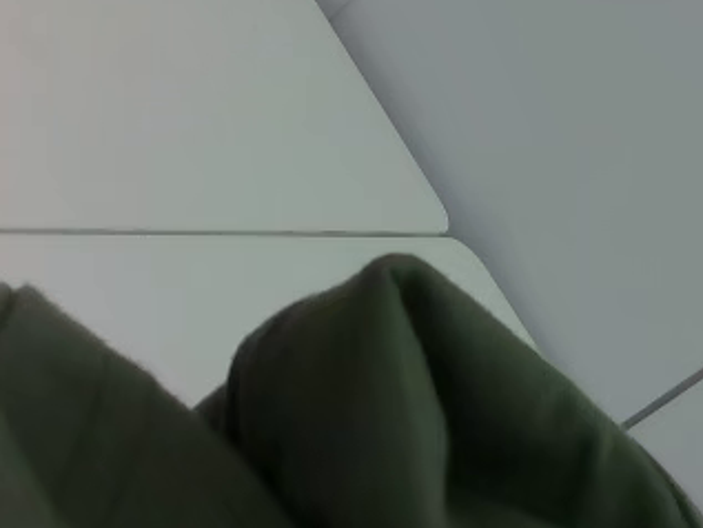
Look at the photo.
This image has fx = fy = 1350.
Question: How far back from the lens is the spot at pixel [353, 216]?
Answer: 85.9 cm

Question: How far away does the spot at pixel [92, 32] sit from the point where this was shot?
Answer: 76.2 cm

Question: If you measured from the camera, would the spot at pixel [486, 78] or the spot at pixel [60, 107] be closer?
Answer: The spot at pixel [60, 107]

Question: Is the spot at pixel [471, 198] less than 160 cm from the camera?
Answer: Yes

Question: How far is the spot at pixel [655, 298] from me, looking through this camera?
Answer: 90.1 cm

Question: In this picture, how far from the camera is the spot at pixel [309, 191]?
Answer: 83.7 cm

